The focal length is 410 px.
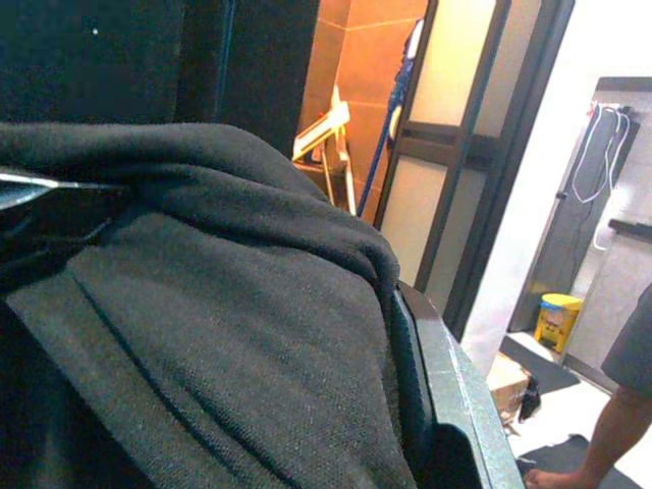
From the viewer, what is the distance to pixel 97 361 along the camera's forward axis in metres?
0.070

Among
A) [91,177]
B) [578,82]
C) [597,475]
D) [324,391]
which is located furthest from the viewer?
[597,475]

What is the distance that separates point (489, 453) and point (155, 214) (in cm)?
8.1

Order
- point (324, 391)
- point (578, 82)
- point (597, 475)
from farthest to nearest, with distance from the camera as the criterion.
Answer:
point (597, 475), point (578, 82), point (324, 391)

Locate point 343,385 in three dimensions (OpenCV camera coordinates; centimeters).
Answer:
(0.3, 2.4, 6.8)

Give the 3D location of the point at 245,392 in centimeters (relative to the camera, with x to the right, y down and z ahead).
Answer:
(-1.3, 2.4, 6.5)

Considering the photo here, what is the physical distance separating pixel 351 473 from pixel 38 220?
0.075 metres

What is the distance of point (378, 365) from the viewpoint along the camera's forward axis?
0.075m

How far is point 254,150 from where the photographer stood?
102 mm

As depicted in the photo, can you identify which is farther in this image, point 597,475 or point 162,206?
point 597,475

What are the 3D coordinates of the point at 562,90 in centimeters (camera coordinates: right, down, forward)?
(55.7, -35.3, 97.2)

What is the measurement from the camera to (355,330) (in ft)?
0.254

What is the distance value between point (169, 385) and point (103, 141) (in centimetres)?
5.5

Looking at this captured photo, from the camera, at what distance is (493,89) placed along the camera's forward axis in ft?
3.055

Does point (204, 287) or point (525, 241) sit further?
point (525, 241)

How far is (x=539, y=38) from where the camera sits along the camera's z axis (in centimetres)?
92.0

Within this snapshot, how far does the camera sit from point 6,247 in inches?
3.14

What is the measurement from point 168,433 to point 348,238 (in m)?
0.052

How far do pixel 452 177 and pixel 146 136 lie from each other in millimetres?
909

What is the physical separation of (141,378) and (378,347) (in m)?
0.042

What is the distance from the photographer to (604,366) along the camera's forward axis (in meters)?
1.151

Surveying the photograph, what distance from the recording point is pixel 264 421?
62 mm

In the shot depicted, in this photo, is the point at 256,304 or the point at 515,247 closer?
the point at 256,304
